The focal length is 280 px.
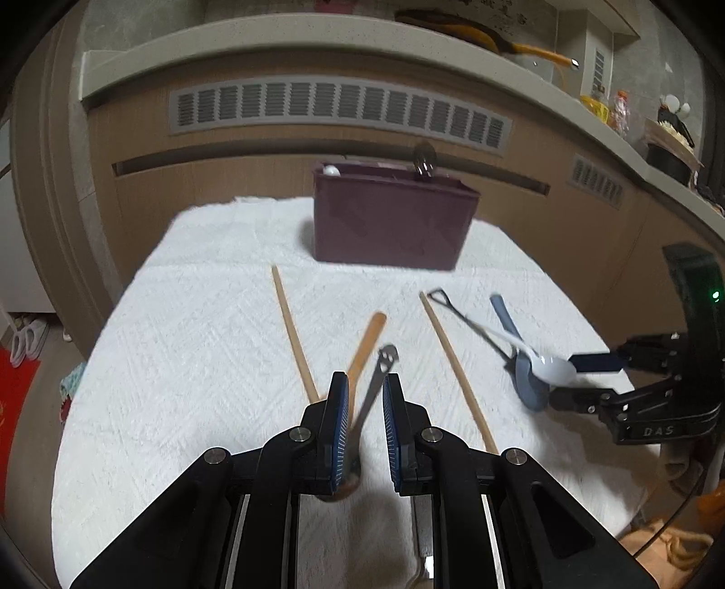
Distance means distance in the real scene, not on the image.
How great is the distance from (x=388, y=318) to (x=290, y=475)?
20.4 centimetres

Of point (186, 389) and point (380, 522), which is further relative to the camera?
point (186, 389)

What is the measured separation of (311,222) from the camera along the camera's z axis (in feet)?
1.29

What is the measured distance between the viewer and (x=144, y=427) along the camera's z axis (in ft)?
0.45

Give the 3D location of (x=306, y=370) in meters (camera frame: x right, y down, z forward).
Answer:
(-0.042, 0.048, 0.202)

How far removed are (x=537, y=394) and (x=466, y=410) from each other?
0.07m

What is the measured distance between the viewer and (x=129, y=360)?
0.17 meters

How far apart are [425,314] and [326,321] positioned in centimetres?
9.8

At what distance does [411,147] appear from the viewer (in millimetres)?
402

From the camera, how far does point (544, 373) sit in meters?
0.19

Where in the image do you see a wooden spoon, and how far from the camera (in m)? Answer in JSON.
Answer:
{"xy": [365, 349], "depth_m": 0.224}

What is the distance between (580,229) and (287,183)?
70.7cm

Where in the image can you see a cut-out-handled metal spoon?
(379, 385)

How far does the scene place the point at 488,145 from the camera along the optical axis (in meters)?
0.41

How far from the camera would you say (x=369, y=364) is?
0.702 feet

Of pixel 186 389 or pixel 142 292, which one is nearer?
pixel 186 389

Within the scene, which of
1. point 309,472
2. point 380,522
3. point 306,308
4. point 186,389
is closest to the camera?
point 309,472

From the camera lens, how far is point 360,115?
1.172 feet

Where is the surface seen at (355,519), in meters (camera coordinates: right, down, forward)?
(-0.005, 0.121, 0.124)
